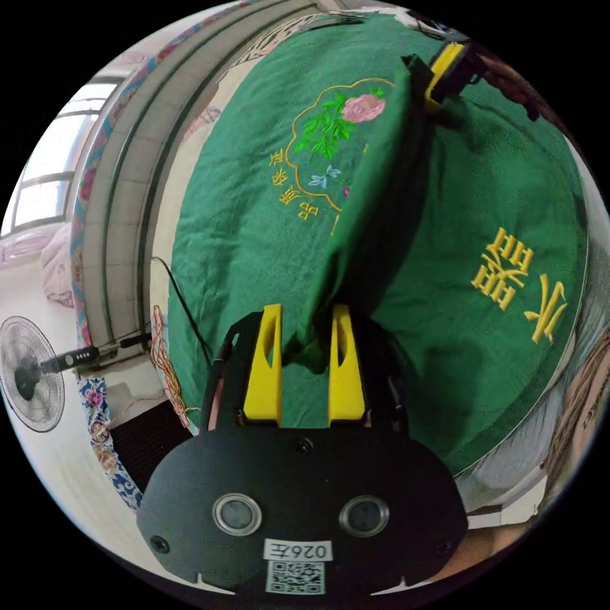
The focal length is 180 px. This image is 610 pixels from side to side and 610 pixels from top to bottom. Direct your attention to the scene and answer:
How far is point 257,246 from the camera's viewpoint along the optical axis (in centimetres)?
25.6

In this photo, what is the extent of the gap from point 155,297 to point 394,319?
27.25 inches

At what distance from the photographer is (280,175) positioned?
21.7cm

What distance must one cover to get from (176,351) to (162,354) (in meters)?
0.144

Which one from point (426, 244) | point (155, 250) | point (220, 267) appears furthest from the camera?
point (155, 250)

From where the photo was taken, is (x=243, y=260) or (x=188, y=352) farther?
(x=188, y=352)

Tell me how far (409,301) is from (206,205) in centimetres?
36.8

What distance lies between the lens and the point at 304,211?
0.206 meters

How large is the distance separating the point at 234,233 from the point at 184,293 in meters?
0.195

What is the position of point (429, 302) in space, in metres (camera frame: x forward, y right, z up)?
(0.157, 0.123, 0.008)

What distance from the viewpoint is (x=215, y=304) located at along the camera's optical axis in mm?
326

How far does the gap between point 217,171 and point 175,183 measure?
9.50 inches

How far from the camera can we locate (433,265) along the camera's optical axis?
0.475ft

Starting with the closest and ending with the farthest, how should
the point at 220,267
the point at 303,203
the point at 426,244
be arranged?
1. the point at 426,244
2. the point at 303,203
3. the point at 220,267

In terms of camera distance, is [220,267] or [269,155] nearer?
[269,155]

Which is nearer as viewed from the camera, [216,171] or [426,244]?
[426,244]

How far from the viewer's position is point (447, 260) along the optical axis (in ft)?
0.451

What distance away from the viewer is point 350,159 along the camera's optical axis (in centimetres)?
16.0

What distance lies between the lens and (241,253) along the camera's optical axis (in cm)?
27.6

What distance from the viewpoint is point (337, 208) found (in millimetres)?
183

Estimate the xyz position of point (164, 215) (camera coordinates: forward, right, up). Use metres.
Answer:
(0.381, -0.427, 0.284)

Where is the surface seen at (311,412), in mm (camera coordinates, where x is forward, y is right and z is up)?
(272, 4, -170)
